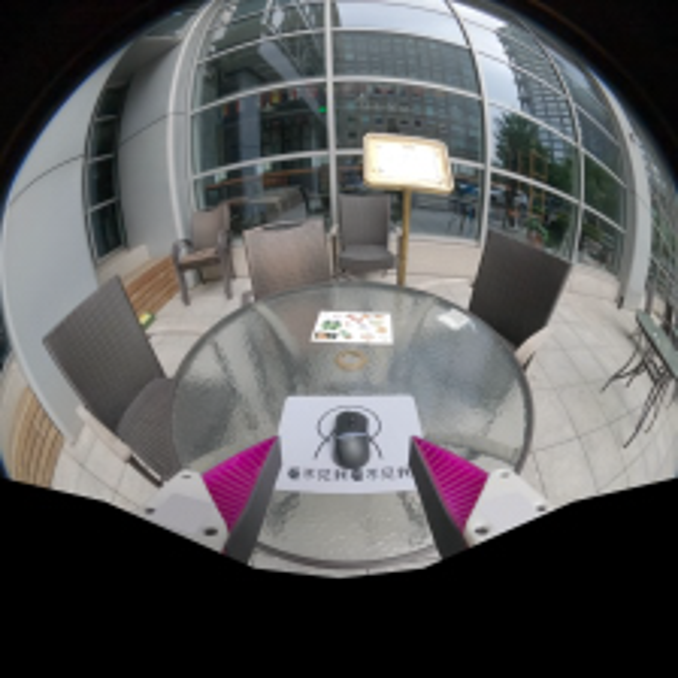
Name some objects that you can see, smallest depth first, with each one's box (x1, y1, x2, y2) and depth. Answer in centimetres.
- black computer mouse: [333, 412, 369, 469], 42.9 cm
- white printed paper: [275, 397, 421, 493], 47.8 cm
- black metal table: [173, 281, 533, 569], 51.4 cm
- beige ring: [336, 351, 366, 372], 63.2 cm
- colorful sticker sheet: [312, 312, 393, 345], 74.5 cm
- brown wicker chair: [469, 230, 572, 366], 109.8 cm
- brown wicker chair: [242, 218, 333, 300], 152.1 cm
- wooden bench: [124, 257, 179, 315], 250.0 cm
- brown wicker chair: [336, 194, 397, 275], 253.1 cm
- brown wicker chair: [173, 203, 233, 306], 277.7 cm

